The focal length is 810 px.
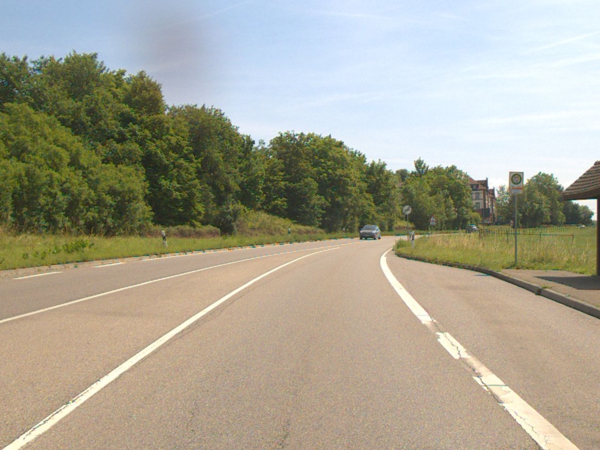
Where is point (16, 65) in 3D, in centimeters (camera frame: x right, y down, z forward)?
(-1765, -951, 5127)

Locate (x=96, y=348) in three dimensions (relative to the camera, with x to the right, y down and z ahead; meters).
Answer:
(-2.54, 1.47, 10.28)

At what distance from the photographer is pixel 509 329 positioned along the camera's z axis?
12222mm

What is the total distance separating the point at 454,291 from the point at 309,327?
7790 mm

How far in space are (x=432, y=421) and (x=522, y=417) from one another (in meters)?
0.77

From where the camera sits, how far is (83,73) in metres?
54.2

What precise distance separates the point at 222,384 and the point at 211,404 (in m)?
0.95

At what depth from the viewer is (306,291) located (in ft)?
62.0

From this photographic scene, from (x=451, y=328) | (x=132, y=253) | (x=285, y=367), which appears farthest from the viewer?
(x=132, y=253)

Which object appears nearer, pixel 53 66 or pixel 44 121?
pixel 44 121

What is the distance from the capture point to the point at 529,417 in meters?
6.59

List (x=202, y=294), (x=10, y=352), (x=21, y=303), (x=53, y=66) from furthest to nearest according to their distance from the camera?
(x=53, y=66) → (x=202, y=294) → (x=21, y=303) → (x=10, y=352)

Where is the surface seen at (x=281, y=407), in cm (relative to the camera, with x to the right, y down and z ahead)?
(-16, 150, 706)

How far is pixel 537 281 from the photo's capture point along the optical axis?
20.4 m

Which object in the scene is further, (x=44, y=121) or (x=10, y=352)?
(x=44, y=121)

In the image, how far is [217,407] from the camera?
22.8 ft

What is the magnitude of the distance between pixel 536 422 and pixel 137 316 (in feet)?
28.4

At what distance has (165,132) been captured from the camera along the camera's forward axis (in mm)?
60772

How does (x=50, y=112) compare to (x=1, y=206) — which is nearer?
(x=1, y=206)

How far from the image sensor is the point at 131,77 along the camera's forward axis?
67.5 metres

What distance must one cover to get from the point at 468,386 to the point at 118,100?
57466mm

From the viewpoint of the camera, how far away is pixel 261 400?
7186 mm

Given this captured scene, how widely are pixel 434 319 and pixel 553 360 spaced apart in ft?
13.7
